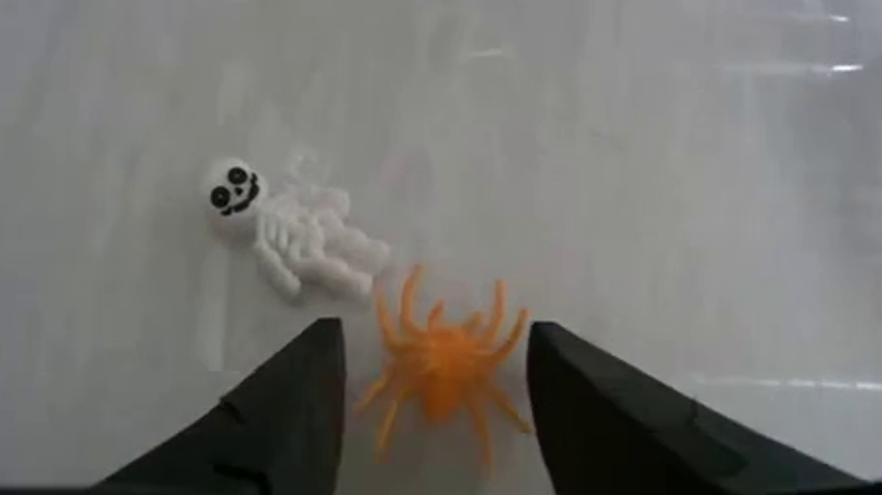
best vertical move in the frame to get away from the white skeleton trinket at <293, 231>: down
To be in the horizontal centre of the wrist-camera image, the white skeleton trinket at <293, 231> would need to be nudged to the right.
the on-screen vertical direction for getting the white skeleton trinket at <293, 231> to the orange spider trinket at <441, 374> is down
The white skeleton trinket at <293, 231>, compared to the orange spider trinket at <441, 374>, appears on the left side in the image.
